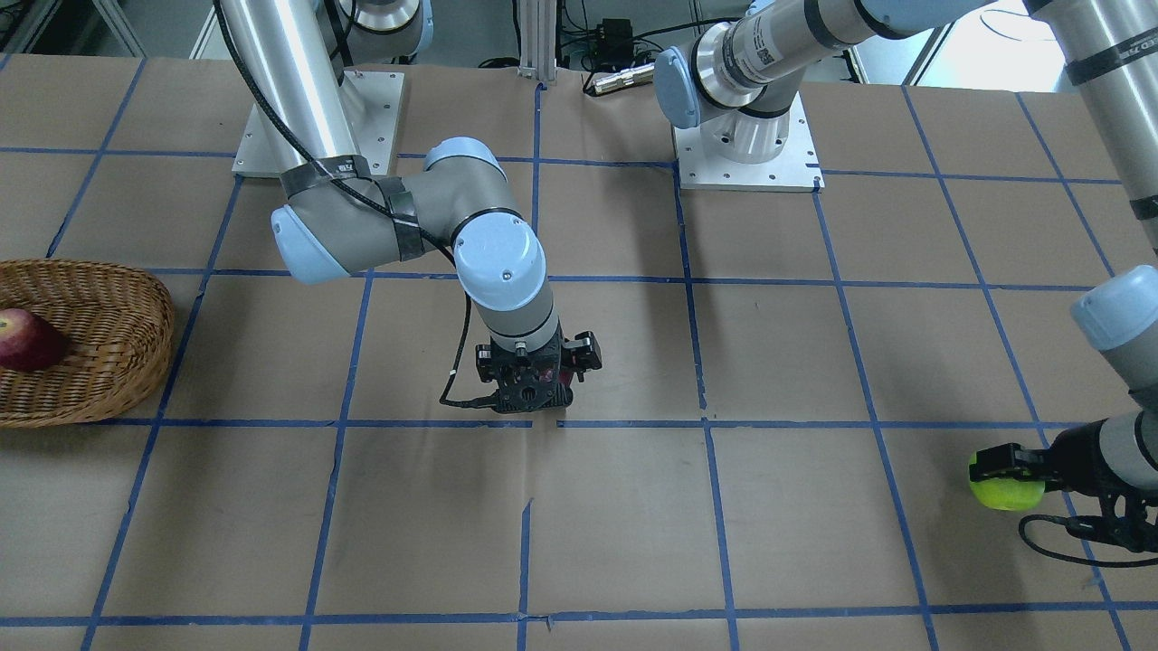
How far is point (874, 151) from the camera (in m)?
1.150
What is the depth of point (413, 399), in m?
0.862
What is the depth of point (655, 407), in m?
0.873
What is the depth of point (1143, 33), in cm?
56.1
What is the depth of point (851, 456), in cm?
85.4
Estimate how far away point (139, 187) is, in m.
1.030
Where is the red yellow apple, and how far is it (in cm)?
(28, 344), 79.9 cm
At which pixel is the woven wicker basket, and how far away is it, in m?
(118, 321), 0.885 m
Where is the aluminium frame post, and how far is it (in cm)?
(536, 18), 108.9 cm
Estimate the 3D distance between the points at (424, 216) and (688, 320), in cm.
47.9
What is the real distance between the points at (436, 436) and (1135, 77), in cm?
83.4
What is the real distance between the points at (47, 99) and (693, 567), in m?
1.327
